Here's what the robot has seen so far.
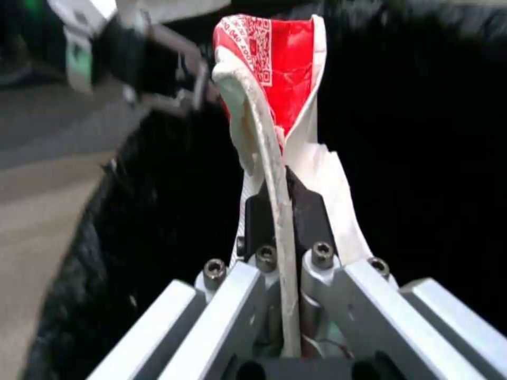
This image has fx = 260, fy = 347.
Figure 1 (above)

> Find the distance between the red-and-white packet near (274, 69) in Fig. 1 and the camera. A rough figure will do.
around 14 cm
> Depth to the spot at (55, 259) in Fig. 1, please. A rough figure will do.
around 52 cm
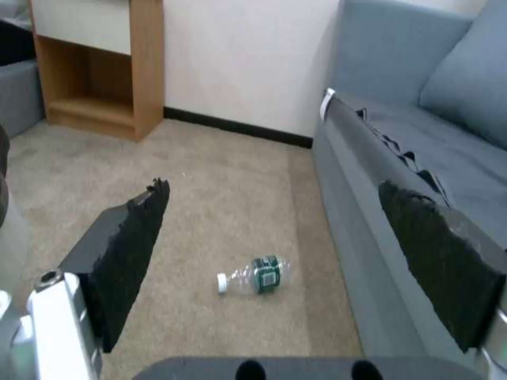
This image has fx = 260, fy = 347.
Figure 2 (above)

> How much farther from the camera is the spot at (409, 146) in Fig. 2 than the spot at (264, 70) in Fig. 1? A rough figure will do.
39 cm
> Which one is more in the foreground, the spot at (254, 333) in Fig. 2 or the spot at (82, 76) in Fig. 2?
the spot at (254, 333) in Fig. 2
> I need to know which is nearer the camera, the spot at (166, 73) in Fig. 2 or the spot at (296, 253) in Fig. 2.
the spot at (296, 253) in Fig. 2
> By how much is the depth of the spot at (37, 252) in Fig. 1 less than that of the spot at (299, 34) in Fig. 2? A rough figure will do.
71 cm
